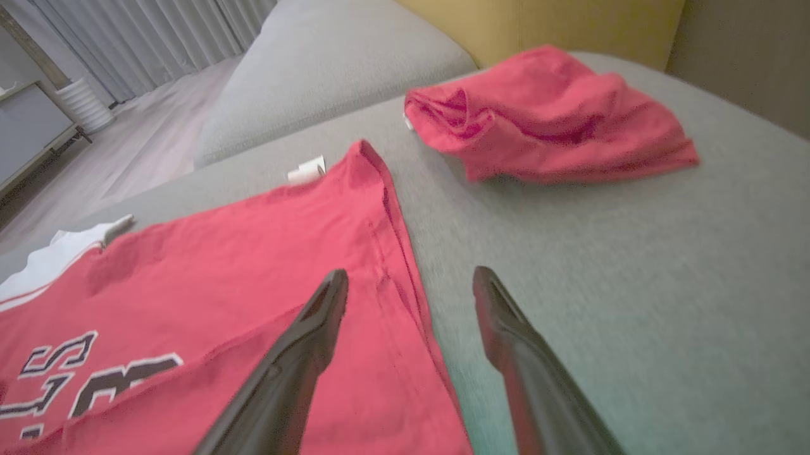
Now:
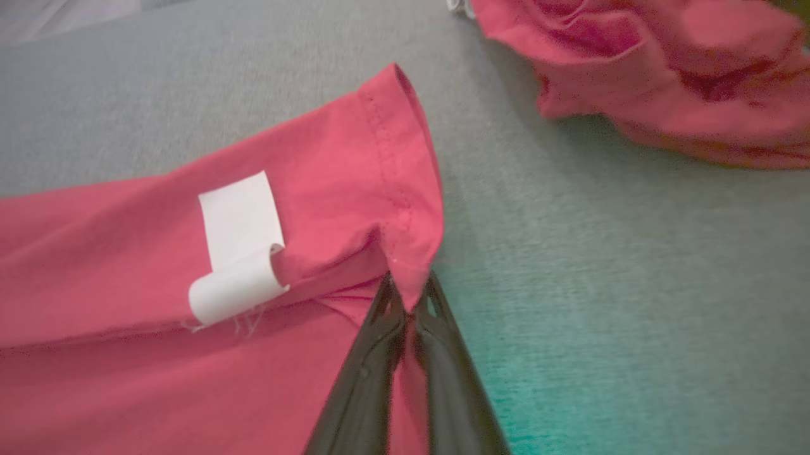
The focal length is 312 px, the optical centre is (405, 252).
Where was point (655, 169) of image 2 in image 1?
[559, 196]
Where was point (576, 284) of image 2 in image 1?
[512, 279]
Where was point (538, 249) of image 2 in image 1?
[483, 263]
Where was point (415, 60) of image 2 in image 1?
[390, 165]
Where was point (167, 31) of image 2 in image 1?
[225, 179]
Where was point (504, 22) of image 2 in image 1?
[434, 134]
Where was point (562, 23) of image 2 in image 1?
[462, 128]
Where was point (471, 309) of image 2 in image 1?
[443, 308]
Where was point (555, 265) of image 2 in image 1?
[496, 270]
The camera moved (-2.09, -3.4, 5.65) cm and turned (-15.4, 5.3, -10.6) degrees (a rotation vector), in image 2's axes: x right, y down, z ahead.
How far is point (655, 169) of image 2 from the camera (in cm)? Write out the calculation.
Match in image 1: (559, 196)
Lens distortion: small
With the camera's turn undone = (559, 196) rotated by (15.4, -5.3, 10.6) degrees = (550, 137)
Disparity in x = 550 - 655 = -105 px
Pixels from centre = 550 - 405 = 145 px
Depth = (focal length · move right - pixels from centre · move ahead) / disparity = (312 · (-2.09) - 145 · 5.65) / (-105) = (-652.08 - 819.25) / (-105) = -1471.33 / (-105) = 14.0 cm
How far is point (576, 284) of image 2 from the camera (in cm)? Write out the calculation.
Match in image 1: (512, 279)
Lens distortion: small
With the camera's turn undone = (512, 279) rotated by (15.4, -5.3, 10.6) degrees = (482, 212)
Disparity in x = 482 - 576 = -94 px
Pixels from centre = 482 - 405 = 77 px
Depth = (focal length · move right - pixels from centre · move ahead) / disparity = (312 · (-2.09) - 77 · 5.65) / (-94) = (-652.08 - 435.05) / (-94) = -1087.13 / (-94) = 11.6 cm
